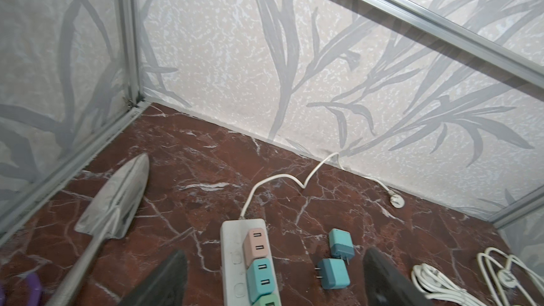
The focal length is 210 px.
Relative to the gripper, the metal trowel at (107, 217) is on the left.
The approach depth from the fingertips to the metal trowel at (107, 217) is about 18.0 cm.
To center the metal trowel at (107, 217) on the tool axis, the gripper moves 26.0 cm to the left and 16.1 cm down.
